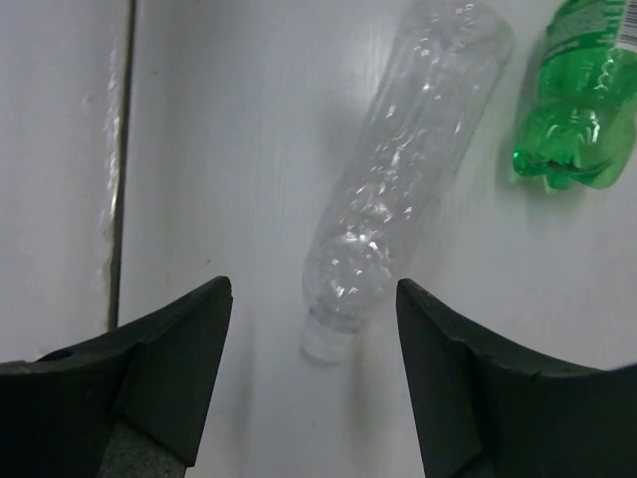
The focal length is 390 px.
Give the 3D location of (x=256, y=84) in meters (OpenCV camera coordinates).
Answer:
(-0.050, -0.106, 0.272)

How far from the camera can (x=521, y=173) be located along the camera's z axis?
241 millimetres

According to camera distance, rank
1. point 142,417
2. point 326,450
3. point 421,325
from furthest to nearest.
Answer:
point 326,450
point 421,325
point 142,417

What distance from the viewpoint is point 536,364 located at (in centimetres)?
7.0

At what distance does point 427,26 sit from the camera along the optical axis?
10.70 inches

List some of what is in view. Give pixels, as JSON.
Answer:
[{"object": "clear bottle", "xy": [398, 189]}]

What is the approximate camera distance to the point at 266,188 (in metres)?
0.268

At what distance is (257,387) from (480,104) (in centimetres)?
24.6

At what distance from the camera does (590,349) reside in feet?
0.846

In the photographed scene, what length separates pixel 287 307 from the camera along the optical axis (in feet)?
0.865

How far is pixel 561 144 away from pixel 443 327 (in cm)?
17.9

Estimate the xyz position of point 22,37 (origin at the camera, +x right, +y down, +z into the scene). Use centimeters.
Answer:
(-21.6, -14.1, 27.4)

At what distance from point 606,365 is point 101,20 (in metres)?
0.422

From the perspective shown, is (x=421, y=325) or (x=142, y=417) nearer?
(x=142, y=417)

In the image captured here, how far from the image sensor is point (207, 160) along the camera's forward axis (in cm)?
27.0

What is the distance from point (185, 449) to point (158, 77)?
0.834ft

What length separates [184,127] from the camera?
10.70 inches
